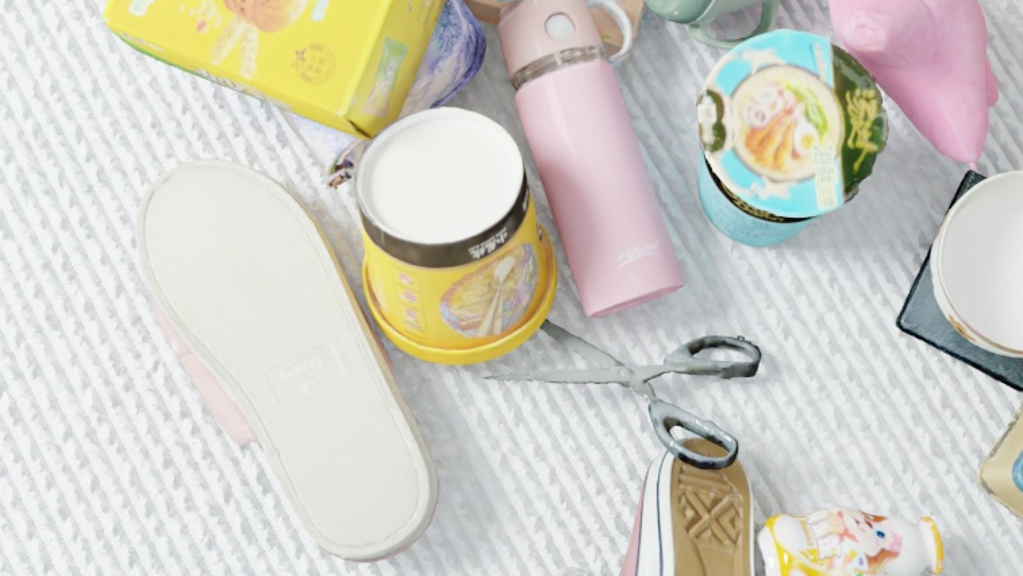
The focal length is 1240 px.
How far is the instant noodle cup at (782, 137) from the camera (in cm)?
75.5
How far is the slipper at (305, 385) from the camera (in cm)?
74.6
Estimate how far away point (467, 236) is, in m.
0.664
